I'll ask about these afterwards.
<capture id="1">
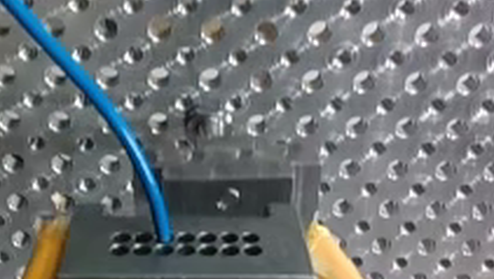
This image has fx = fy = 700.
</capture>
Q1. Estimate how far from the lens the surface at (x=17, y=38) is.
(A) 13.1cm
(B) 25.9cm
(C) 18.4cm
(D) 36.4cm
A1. (B) 25.9cm

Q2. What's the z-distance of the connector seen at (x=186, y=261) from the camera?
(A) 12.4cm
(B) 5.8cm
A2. (A) 12.4cm

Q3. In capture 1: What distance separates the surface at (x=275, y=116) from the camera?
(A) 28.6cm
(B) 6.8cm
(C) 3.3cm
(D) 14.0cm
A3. (A) 28.6cm

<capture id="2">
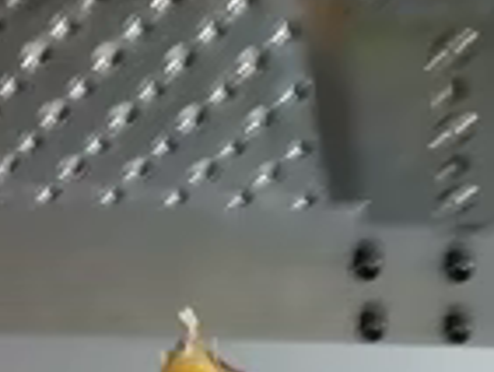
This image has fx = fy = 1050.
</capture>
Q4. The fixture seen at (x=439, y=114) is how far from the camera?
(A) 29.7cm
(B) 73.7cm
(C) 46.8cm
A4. (A) 29.7cm

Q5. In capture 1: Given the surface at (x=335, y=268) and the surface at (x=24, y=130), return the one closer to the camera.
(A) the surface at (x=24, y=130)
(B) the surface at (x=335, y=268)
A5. (B) the surface at (x=335, y=268)

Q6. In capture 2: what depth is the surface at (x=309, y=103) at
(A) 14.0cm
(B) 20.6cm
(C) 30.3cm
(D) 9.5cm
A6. (C) 30.3cm

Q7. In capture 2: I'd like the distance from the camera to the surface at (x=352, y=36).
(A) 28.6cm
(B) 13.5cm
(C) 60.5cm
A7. (A) 28.6cm

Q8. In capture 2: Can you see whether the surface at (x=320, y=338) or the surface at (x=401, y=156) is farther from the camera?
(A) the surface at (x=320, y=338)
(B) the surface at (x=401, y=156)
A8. (A) the surface at (x=320, y=338)

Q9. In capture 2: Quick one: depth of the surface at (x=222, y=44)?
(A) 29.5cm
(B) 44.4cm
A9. (A) 29.5cm

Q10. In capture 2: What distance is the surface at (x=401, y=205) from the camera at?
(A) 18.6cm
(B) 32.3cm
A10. (B) 32.3cm

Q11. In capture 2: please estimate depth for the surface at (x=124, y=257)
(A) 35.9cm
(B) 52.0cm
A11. (A) 35.9cm

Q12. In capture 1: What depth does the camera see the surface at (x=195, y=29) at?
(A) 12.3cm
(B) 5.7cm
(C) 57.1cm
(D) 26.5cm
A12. (D) 26.5cm

